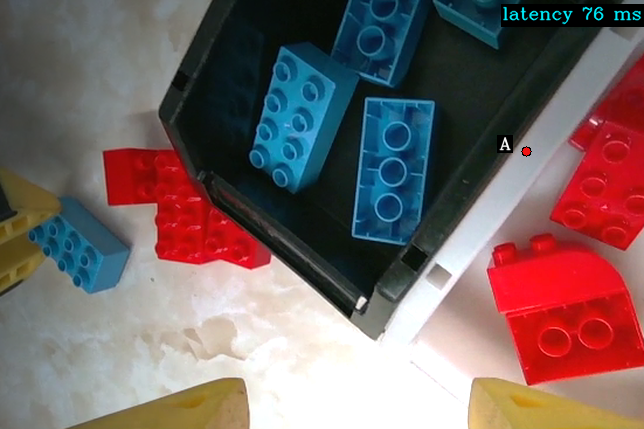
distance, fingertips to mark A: 0.088 m
